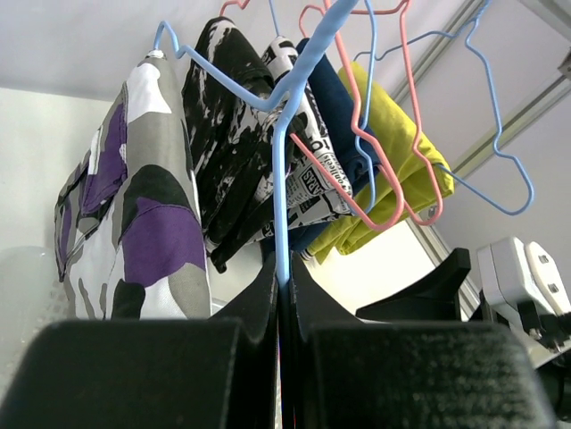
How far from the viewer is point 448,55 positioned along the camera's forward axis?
0.881 m

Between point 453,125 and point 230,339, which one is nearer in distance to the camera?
point 230,339

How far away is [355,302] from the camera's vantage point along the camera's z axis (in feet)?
2.093

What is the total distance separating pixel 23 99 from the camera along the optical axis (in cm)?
56.9

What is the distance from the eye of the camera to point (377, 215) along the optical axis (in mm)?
521

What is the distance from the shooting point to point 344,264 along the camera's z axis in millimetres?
686

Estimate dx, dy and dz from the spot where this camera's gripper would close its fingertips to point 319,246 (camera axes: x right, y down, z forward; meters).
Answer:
(0.059, 0.032, 0.442)

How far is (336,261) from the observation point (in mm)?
680

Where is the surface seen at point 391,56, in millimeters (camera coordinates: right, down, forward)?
(273, -415, 887)

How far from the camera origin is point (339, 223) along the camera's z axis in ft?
1.806

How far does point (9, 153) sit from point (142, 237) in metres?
0.474

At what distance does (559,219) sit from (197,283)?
796 millimetres

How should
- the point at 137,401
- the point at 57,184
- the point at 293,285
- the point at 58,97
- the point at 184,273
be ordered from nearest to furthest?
the point at 137,401 < the point at 293,285 < the point at 184,273 < the point at 57,184 < the point at 58,97

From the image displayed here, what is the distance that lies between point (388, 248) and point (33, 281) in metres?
0.655

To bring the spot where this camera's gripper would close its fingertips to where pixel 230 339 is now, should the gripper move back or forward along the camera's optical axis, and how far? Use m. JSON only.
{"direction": "back", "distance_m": 0.115}

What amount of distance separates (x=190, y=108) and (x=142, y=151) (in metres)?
0.281

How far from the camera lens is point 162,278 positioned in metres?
0.167

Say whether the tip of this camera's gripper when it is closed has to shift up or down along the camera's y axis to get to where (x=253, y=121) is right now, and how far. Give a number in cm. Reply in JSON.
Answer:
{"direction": "up", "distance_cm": 11.1}

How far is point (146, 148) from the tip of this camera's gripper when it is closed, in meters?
0.116

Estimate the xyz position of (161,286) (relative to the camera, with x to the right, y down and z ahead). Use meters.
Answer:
(-0.059, 0.033, 0.165)

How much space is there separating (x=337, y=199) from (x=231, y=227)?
0.129 metres

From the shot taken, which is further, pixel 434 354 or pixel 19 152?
pixel 19 152

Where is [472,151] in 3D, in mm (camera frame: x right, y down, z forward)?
(402, -141, 736)

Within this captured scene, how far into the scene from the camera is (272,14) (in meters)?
0.662

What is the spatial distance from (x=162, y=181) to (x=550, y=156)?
793 mm

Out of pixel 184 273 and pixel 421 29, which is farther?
pixel 421 29

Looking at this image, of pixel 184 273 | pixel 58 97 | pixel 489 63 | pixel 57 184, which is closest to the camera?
pixel 184 273
